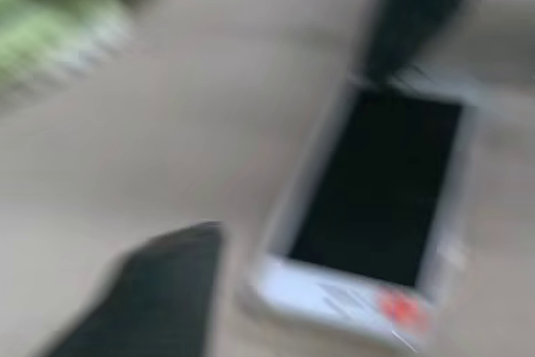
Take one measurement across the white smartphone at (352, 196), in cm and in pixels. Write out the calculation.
Actual size: about 6.3 cm
Opposite edges: (294, 181), (458, 225)
Size in the image = sqrt((458 - 294)^2 + (225 - 181)^2) = 170 px
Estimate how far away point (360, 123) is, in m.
0.226
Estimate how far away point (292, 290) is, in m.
0.177
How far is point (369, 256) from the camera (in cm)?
18.4
